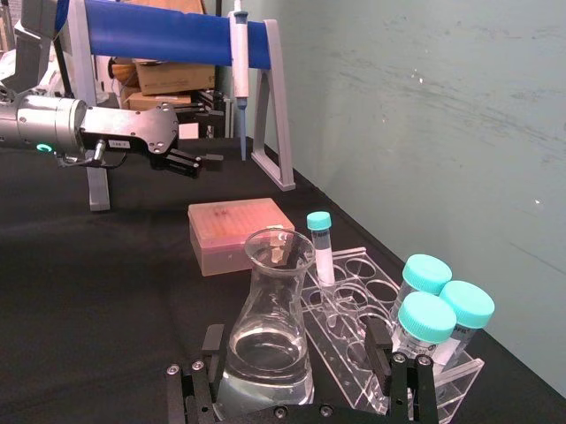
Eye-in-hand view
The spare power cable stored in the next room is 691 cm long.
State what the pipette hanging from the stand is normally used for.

Measuring and transferring small liquid volumes

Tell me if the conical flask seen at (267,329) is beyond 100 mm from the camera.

yes

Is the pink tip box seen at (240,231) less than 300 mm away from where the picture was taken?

no

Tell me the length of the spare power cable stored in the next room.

The spare power cable is 691 cm long.

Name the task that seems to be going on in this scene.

Robotic handling of lab equipment

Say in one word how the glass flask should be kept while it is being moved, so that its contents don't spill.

Upright

